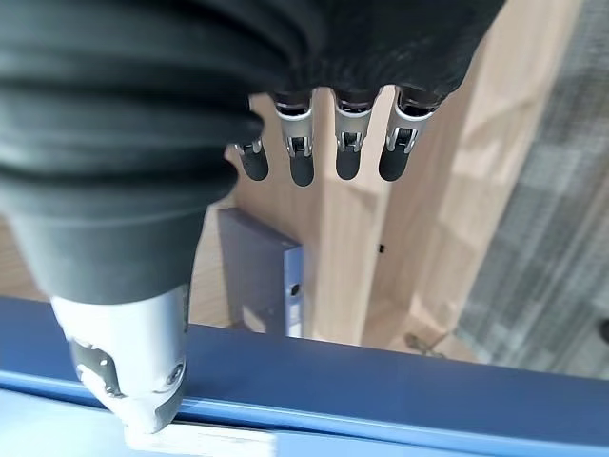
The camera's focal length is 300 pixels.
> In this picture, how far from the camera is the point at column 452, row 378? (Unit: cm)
11.2
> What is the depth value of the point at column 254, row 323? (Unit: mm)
595
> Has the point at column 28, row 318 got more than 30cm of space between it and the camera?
no
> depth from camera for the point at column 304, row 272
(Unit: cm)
47.8
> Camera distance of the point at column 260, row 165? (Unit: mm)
171
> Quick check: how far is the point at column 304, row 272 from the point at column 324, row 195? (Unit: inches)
5.5
